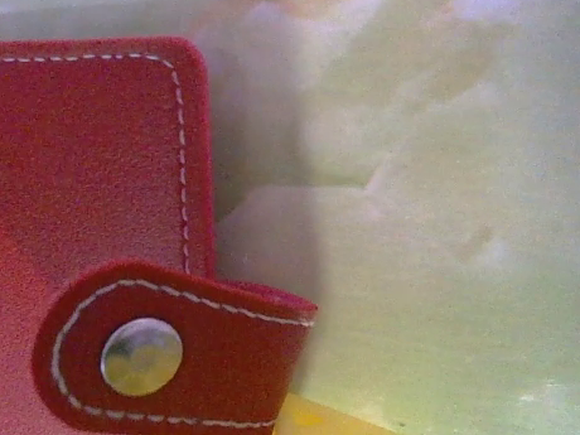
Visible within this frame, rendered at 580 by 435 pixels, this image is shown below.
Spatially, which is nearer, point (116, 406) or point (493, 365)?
point (116, 406)

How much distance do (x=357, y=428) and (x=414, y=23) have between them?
0.198 feet

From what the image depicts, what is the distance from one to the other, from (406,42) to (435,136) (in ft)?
0.047

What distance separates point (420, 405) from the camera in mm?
86

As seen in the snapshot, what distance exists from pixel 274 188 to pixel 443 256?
2.9 cm

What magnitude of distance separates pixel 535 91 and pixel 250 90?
0.136 ft

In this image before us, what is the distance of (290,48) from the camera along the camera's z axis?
0.076 m

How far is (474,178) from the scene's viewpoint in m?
0.076

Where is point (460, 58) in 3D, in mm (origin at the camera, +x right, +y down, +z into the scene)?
(24, -23, 72)

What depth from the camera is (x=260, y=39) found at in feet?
0.251

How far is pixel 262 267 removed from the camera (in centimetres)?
8.6

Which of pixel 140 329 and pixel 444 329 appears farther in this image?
pixel 444 329

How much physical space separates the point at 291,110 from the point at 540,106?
0.036m

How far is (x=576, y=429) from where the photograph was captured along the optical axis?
8.2 cm

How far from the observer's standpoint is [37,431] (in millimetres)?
95

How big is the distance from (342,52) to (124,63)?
3.3cm

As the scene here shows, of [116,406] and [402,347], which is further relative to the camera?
[402,347]

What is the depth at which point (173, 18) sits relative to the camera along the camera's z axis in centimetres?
7.8

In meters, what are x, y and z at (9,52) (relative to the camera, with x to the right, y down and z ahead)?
(-0.044, -0.026, 0.075)

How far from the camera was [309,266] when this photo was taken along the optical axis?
84 millimetres

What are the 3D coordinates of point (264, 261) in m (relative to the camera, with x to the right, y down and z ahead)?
(-0.005, 0.008, 0.085)
